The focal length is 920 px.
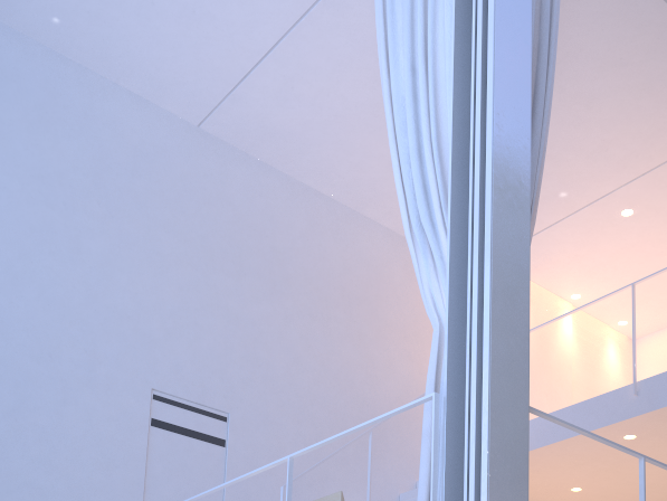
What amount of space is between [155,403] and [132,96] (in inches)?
52.0

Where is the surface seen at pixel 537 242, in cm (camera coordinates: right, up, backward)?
(108, 4, -526)

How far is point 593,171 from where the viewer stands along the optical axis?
15.6 ft

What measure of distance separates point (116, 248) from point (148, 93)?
2.39 ft

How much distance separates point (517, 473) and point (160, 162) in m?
2.63

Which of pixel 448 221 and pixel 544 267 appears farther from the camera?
pixel 544 267

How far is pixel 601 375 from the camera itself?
18.8 ft

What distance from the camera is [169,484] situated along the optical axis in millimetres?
3787

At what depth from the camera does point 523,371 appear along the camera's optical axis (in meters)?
2.41

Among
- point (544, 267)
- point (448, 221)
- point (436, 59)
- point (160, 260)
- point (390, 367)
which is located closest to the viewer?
point (448, 221)

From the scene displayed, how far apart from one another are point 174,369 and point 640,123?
227cm

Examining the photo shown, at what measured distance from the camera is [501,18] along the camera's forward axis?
287 centimetres

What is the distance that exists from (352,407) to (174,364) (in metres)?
0.97

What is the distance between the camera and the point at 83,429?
144 inches

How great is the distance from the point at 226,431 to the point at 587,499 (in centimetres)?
234

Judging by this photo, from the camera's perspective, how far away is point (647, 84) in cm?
429

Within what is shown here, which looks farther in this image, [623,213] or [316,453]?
[623,213]

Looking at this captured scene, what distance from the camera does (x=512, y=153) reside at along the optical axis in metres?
2.70

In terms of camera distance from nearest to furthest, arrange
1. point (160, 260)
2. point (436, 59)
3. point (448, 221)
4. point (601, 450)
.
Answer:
1. point (448, 221)
2. point (436, 59)
3. point (160, 260)
4. point (601, 450)

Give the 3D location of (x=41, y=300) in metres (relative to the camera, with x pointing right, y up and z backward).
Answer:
(-1.13, -0.19, -3.80)

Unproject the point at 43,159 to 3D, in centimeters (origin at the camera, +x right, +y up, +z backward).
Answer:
(-114, 32, -407)

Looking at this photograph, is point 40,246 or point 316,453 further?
point 316,453

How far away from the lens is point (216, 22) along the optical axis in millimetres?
4163
